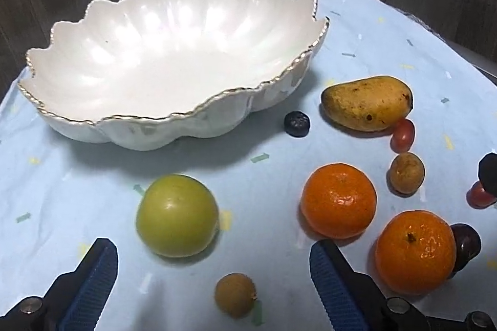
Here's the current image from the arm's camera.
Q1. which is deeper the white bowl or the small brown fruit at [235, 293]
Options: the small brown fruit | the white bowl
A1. the white bowl

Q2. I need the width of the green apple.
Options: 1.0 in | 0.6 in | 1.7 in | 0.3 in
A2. 1.7 in

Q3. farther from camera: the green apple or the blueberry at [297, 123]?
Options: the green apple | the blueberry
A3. the blueberry

